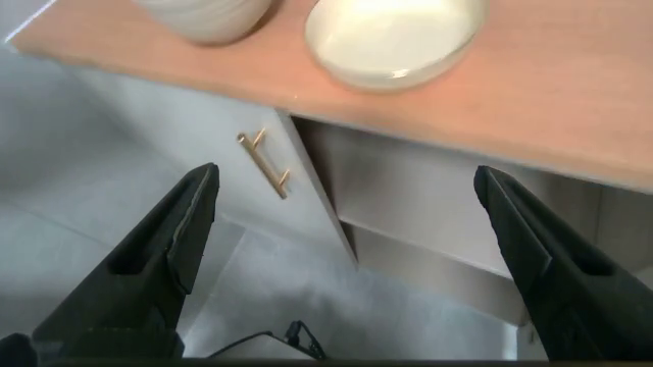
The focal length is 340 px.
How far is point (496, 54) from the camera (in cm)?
27.2
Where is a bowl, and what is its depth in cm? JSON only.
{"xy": [386, 44], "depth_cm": 30.0}
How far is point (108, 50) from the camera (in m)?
0.41
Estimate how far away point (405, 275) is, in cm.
80.5
